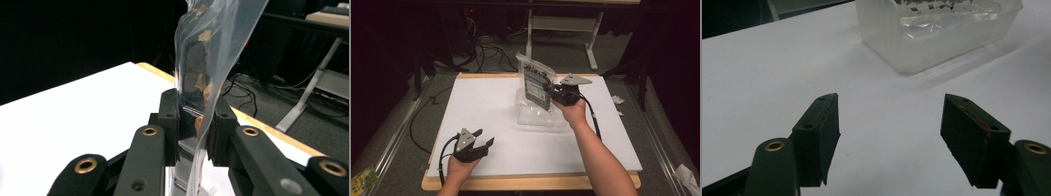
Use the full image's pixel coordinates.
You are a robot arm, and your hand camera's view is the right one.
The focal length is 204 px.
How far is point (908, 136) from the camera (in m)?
0.201
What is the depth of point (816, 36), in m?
0.354
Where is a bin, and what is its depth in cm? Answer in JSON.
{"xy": [916, 41], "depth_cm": 23.1}
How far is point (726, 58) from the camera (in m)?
0.309
